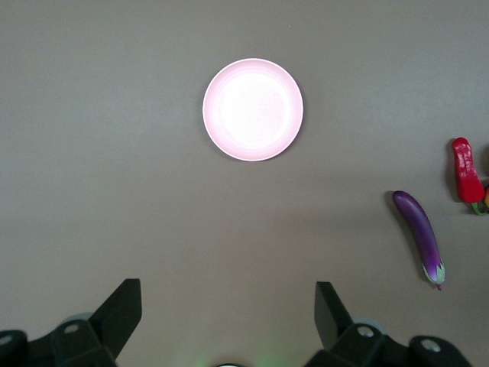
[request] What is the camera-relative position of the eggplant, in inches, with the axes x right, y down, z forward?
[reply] [13.7, 2.7, 23.8]
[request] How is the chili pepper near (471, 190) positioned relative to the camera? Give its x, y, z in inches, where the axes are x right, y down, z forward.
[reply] [18.0, 0.3, 23.6]
